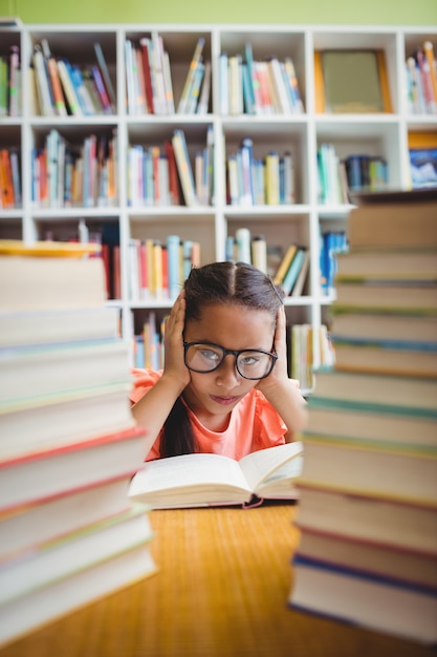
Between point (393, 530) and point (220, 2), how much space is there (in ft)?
10.0

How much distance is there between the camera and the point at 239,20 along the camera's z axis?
298 centimetres

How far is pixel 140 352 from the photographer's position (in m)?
2.80

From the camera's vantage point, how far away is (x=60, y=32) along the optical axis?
8.78 ft

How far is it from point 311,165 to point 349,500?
2.46 m

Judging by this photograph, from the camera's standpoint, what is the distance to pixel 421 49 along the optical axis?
2.92 m

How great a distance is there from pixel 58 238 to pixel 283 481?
7.73 feet

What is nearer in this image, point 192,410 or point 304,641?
point 304,641

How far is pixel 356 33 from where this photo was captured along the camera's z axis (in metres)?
2.78

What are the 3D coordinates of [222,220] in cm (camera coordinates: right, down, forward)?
(2, -48, 273)

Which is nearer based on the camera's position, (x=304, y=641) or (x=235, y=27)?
(x=304, y=641)

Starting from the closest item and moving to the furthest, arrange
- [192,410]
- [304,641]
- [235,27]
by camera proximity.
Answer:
[304,641], [192,410], [235,27]

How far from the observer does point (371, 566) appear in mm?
474

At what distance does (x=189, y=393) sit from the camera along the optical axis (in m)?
1.49

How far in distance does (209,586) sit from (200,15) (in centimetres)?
299

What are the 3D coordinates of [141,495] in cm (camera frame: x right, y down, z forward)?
(-11, 23, 84)

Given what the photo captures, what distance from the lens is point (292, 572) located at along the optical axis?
521 mm

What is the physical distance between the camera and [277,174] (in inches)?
112

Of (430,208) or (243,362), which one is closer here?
(430,208)

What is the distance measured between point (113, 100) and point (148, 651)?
8.83 ft

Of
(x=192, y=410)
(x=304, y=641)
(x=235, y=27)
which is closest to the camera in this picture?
(x=304, y=641)

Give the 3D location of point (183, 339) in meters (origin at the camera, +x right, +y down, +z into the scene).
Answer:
(-0.07, 0.02, 1.32)

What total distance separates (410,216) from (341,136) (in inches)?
108
